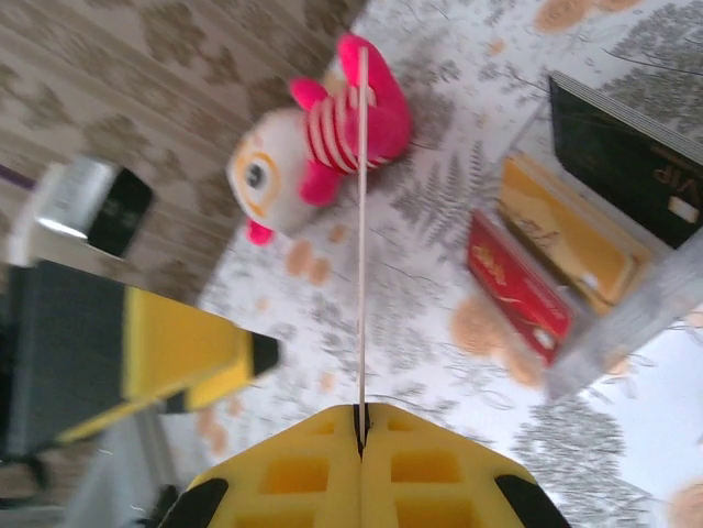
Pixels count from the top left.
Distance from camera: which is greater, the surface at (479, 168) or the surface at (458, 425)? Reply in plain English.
Of the surface at (479, 168) and the surface at (458, 425), the more distant from the viewpoint is the surface at (479, 168).
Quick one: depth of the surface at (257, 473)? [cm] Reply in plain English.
The image puts the surface at (257, 473) at a depth of 6.4 cm.
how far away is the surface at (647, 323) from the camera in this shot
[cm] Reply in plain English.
From the look of it, the surface at (647, 323) is 20.5 cm from the camera.
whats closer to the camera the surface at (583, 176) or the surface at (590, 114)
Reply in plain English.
Looking at the surface at (583, 176) and the surface at (590, 114), the camera sits closer to the surface at (590, 114).
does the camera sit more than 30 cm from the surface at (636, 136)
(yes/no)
no
